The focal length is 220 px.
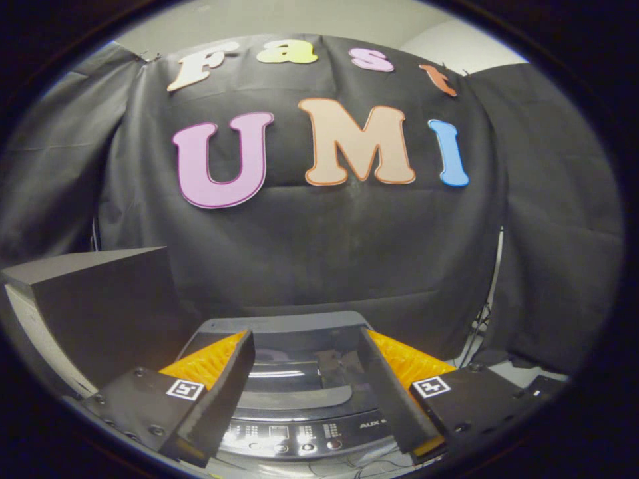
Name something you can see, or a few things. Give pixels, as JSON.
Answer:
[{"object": "dark boxy block", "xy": [92, 299]}, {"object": "washing machine lid", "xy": [295, 372]}, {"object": "control panel", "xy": [295, 435]}]

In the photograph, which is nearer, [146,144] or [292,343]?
[292,343]

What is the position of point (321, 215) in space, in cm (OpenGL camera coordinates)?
(0.5, 7.4, -59.2)

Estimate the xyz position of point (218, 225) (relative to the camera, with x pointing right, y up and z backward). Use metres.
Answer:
(-0.280, 0.048, -0.562)

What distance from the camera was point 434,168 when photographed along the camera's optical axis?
24.56 inches

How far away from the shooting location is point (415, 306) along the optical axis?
2.239ft

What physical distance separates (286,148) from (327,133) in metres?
0.123

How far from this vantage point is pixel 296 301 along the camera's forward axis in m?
0.625

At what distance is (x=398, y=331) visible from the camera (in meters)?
0.690

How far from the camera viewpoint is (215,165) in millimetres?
535

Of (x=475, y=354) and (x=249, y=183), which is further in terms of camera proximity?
(x=475, y=354)

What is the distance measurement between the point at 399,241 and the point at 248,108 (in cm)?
65.3

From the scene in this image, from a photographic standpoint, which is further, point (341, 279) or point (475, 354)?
point (475, 354)

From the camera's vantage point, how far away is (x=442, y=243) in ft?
2.180

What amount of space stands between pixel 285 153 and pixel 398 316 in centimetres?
69.2

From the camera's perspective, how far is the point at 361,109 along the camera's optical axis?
21.91 inches

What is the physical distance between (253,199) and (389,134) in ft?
1.519

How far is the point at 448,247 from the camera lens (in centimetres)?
67.0
